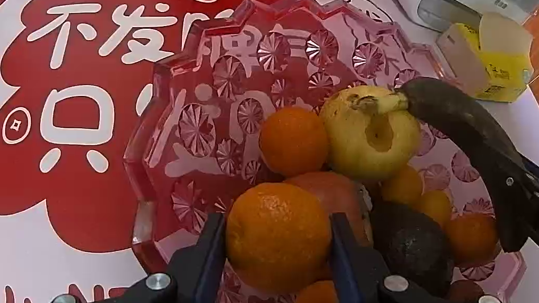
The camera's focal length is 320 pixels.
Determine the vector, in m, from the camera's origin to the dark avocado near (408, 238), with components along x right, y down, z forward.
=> [0.077, 0.054, 0.162]
